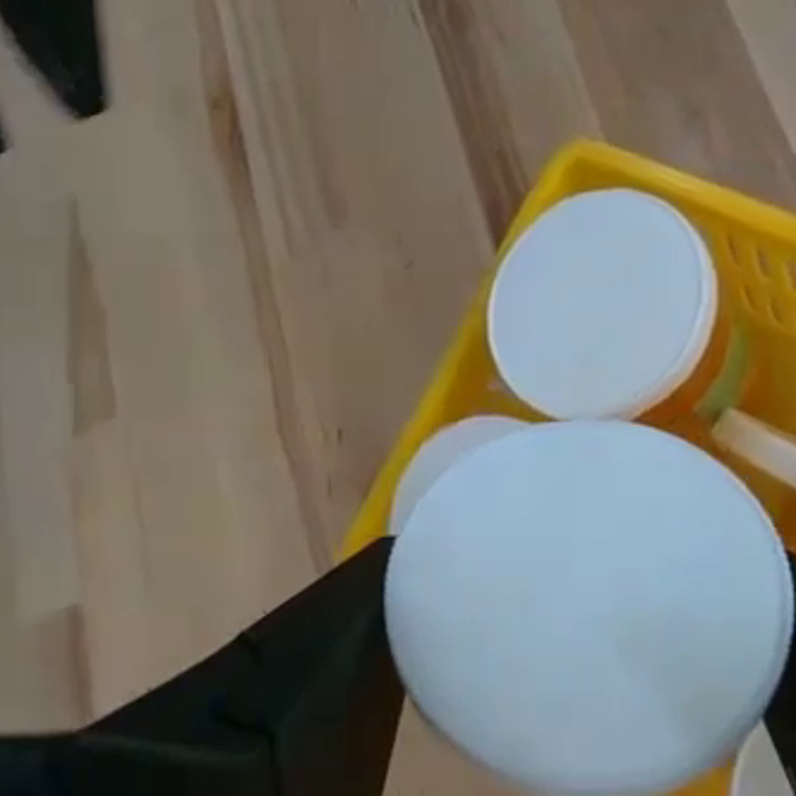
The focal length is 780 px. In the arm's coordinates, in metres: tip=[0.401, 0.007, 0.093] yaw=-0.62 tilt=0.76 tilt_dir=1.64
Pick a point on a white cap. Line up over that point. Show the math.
White cap: at (588, 600)
Where the gripper would land: (586, 565)
Gap right in the image ≈ 0.013 m
Gap up in the image ≈ -0.004 m
Image right, in the arm's axes = (cos(yaw), sin(yaw)) = (cos(-0.62), sin(-0.62)) = (0.814, -0.581)
Image up, in the arm's axes = (-sin(yaw), cos(yaw)) = (0.581, 0.814)
Move = gap right × image right + gap up × image up = 0.013 × (0.814, -0.581) + (-0.004) × (0.581, 0.814) = (0.008, -0.011) m
Target = tip + move = (0.401, 0.007) + (0.008, -0.011) = (0.409, -0.004) m
Length of the move = √(0.008² + (-0.011)²) = 0.014 m
Lined up before the move (within 0.02 m)? 0.014 < 0.02, so yes
